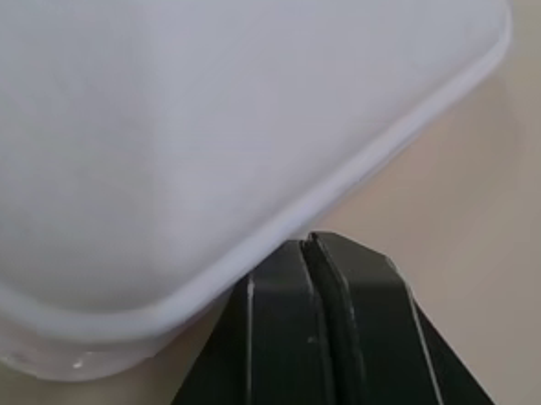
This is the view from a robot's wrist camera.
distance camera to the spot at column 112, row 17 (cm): 9
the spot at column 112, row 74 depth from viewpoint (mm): 82
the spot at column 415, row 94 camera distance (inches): 4
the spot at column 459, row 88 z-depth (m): 0.10
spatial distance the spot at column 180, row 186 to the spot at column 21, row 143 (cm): 2
